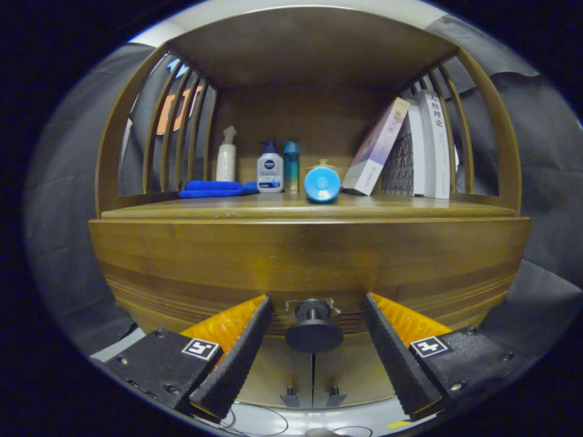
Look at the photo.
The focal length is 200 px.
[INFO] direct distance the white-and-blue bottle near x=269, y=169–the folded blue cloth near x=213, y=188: 14 cm.
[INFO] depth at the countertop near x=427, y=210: 13 cm.
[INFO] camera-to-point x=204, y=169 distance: 46 cm.
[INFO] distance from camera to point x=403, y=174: 34 cm.
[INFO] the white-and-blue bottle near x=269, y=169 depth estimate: 43 cm.
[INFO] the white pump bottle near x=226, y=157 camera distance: 43 cm.
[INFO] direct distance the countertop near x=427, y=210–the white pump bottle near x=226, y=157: 43 cm.
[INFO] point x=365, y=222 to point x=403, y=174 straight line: 30 cm.
